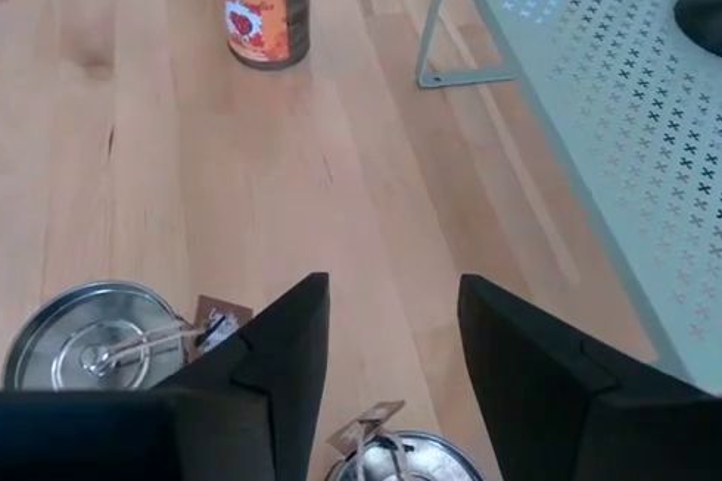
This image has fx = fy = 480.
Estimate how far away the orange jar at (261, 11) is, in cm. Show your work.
True size ≈ 6.9 cm
Opposite edges: (224, 11), (308, 11)
Apparent size = 308 - 224 = 84 px
Distance from the camera = focal length · true size / apparent size = 480 · 6.9 / 84 = 39.4 cm
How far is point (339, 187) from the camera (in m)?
0.38
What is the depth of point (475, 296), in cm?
9.5
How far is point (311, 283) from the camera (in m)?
0.10
